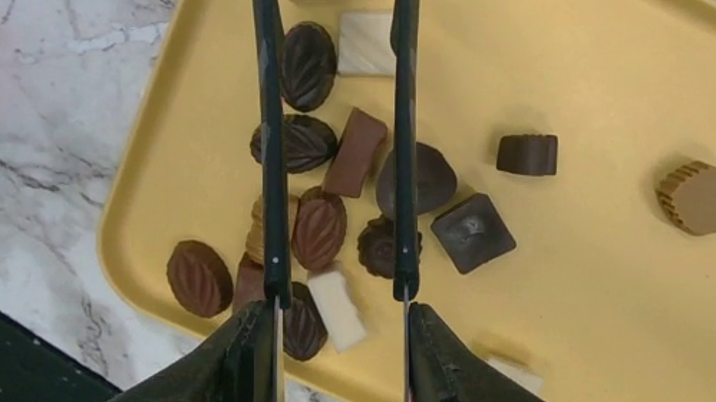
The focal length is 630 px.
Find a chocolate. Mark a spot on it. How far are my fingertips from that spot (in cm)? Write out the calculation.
Where the fingertips would meet: pixel (341, 315), depth ≈ 14.9 cm
Chocolate: pixel (472, 231), depth ≈ 25.9 cm
Forward = object depth - fingertip depth = 25.9 - 14.9 = 11.0 cm
Right of the fingertips ≈ 5.1 cm
Down from the fingertips ≈ -2.1 cm
Distance = √(forward² + right² + down²) = √(11.0² + 5.1² + (-2.1)²) = 12.3 cm
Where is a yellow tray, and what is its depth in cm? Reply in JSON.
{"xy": [662, 322], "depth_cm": 28.3}
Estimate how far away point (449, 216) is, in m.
0.259
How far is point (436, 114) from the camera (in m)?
0.264
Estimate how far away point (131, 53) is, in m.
0.266
